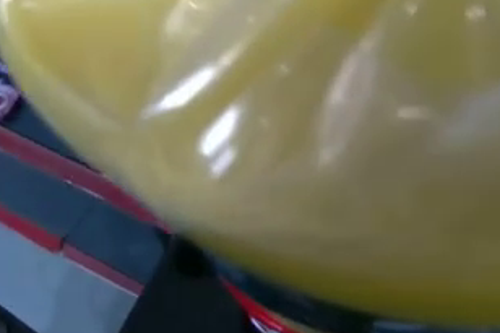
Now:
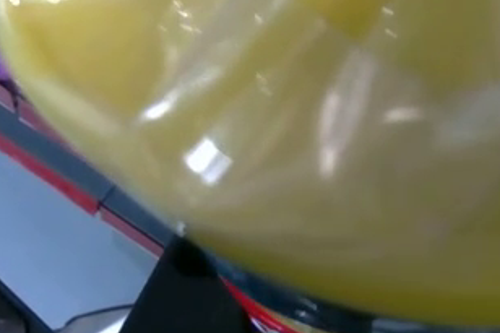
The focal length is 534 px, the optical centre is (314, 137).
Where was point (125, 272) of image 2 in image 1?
[92, 308]
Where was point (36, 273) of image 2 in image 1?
out of view
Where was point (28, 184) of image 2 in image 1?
out of view
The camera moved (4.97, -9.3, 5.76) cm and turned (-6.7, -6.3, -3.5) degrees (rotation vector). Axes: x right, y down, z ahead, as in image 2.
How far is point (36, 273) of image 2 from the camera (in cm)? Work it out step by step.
Match in image 1: out of view, so can't triangulate
Depth ≈ 120.0 cm
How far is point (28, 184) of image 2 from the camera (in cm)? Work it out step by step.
Match in image 1: out of view, so can't triangulate
Depth ≈ 127.6 cm
